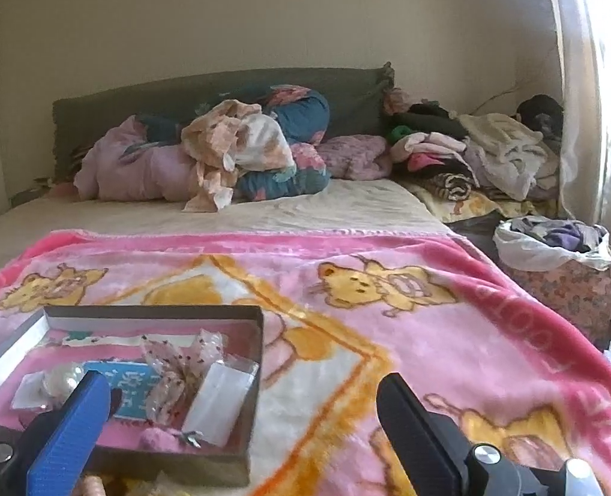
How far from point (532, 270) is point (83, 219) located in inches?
63.24

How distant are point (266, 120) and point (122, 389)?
1.12 m

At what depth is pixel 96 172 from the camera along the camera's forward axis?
1.46 meters

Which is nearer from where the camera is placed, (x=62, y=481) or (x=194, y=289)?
(x=62, y=481)

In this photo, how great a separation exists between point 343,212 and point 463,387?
31.07 inches

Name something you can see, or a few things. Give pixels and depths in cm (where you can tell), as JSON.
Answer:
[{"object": "shallow grey box", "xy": [181, 463], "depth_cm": 20.9}, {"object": "clear packet", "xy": [217, 403]}, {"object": "dotted bow", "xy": [181, 367], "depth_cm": 31.6}]

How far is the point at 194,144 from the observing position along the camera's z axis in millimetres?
1255

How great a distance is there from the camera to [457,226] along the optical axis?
1.44 metres

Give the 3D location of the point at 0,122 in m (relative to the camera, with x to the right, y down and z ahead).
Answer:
(-2.348, -1.091, 2.065)

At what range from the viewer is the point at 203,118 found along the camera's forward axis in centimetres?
124.8

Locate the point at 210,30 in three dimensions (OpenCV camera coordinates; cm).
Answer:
(-54.1, -140.8, 200.5)

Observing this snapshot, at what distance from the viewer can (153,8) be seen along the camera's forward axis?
1.93 m

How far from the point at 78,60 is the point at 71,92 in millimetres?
244

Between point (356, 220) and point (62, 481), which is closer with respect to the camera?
point (62, 481)

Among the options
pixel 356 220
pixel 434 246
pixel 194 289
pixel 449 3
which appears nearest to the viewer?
pixel 194 289

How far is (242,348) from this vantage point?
39.5 centimetres

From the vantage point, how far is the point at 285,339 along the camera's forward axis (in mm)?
423

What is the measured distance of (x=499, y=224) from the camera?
56.48 inches
